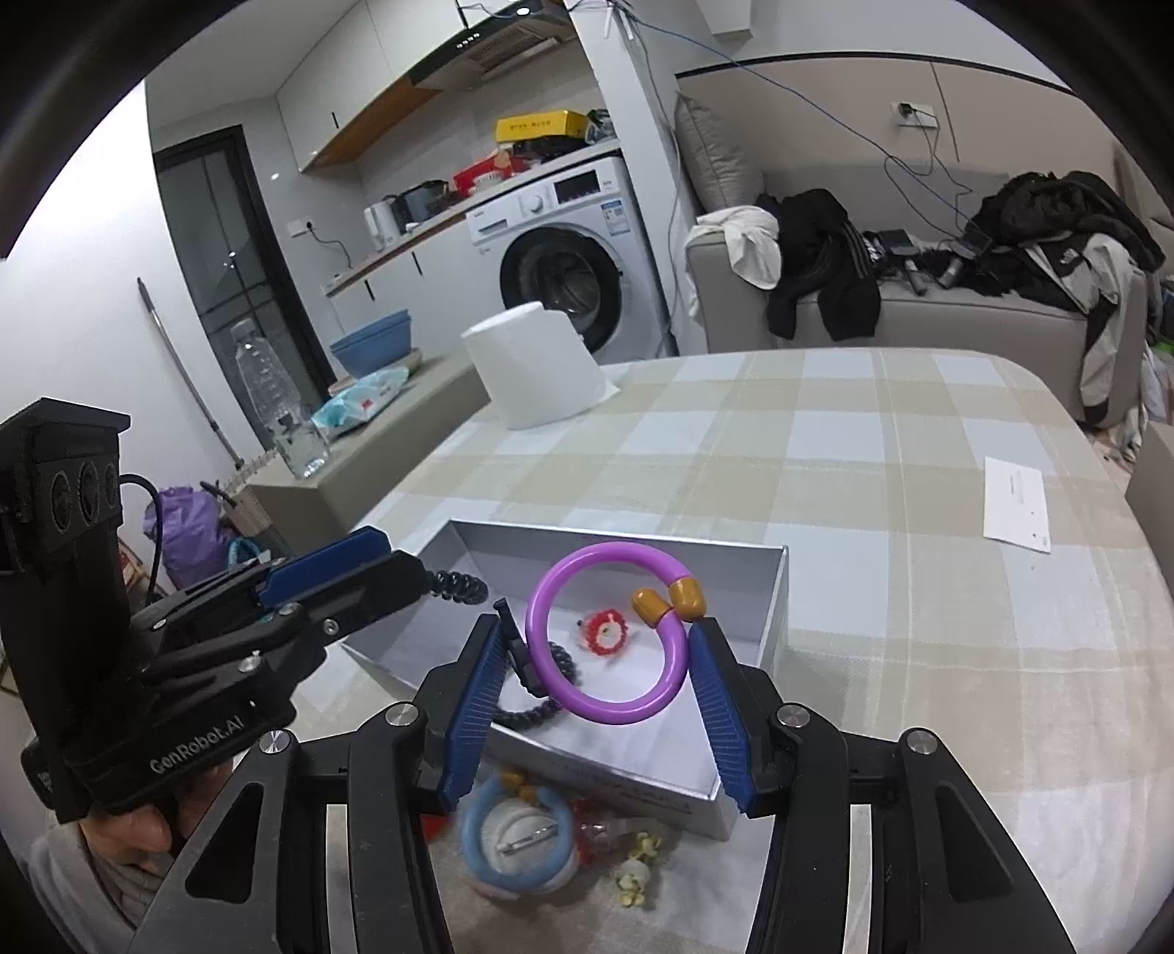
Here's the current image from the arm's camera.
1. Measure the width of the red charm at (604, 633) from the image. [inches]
My estimate is 1.0 in.
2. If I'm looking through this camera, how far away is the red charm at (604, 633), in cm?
Its depth is about 21.5 cm.
